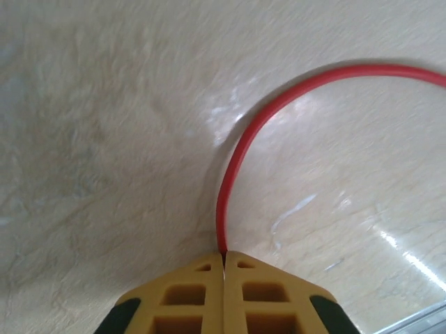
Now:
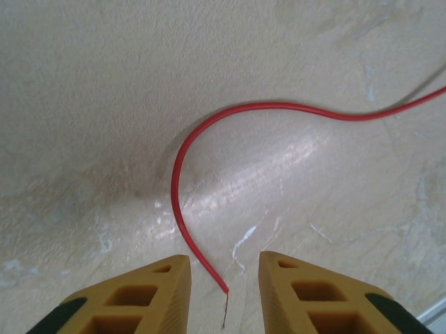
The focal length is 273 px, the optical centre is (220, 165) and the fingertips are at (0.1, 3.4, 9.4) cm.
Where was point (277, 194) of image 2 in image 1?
[358, 156]
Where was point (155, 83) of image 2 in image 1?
out of view
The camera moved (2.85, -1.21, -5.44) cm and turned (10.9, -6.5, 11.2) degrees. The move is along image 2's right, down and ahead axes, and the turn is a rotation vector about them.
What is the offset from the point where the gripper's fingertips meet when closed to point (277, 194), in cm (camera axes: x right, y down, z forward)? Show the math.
Match in image 1: (358, 156)
Lens distortion: small
Corrected for the turn = (358, 156) rotated by (-10.9, 6.5, -11.2) degrees = (400, 177)
Shift in x = 400 - 277 = 123 px
Pixels from centre = 400 - 220 = 180 px
Depth = (focal length * move right - pixels from centre * move ahead) / shift = (273 * 2.85 - 180 * (-5.44)) / 123 = (778.05 - (-979.2)) / 123 = 1757.25 / 123 = 14.3 cm
Right of the camera = (x - centre x) * depth / focal length = (277 - 220) * 14.3 / 273 = 3.0 cm
Down from the camera = (y - centre y) * depth / focal length = (194 - 165) * 14.3 / 273 = 1.5 cm
From the fingertips = (right, down, depth) - fingertips = (3.0, 1.5, 14.3) - (0.1, 3.4, 9.4) = (2.9, -1.9, 4.9) cm
Between the fingers? no
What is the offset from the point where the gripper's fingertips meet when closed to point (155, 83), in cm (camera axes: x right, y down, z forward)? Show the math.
Match in image 1: out of view, so can't triangulate
Estimated depth ≈ 11.1 cm
Right of the camera = (x - centre x) * depth / focal length = (155 - 220) * 11.1 / 273 = -2.6 cm
Down from the camera = (y - centre y) * depth / focal length = (83 - 165) * 11.1 / 273 = -3.3 cm
From the fingertips = (right, down, depth) - fingertips = (-2.6, -3.3, 11.1) - (0.1, 3.4, 9.4) = (-2.7, -6.7, 1.7) cm
Between the fingers? no
